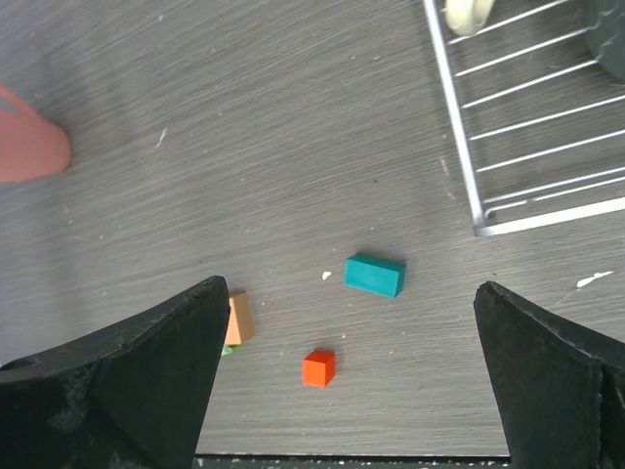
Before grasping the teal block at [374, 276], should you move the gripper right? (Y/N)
Y
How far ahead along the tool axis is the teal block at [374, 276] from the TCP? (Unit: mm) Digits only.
131
